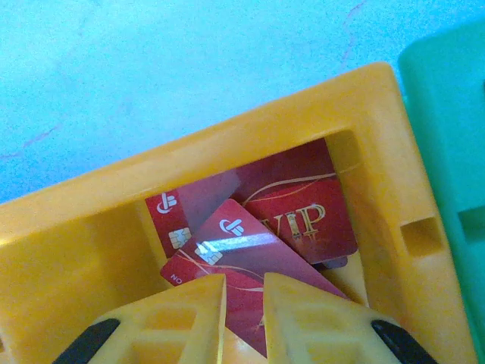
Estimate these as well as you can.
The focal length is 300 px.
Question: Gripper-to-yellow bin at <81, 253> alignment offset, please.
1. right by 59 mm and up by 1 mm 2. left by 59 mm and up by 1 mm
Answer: 2.

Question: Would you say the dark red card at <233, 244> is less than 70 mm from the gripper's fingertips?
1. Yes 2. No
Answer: 1.

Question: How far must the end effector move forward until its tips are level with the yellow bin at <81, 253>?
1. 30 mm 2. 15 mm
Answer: 2.

